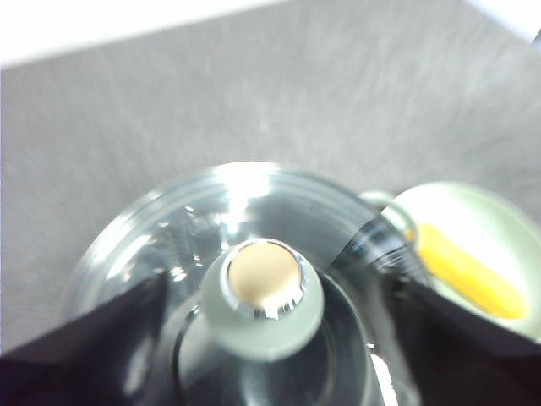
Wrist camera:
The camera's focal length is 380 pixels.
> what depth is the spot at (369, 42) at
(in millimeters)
Looks like 696 mm.
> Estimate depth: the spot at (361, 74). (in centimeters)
It's 64.1 cm away.
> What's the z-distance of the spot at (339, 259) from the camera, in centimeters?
The spot at (339, 259) sits about 31.9 cm away.
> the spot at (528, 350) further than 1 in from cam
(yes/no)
yes
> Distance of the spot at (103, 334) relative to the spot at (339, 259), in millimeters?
About 261 mm, straight-line.
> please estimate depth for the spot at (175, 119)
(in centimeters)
About 54.5 cm.
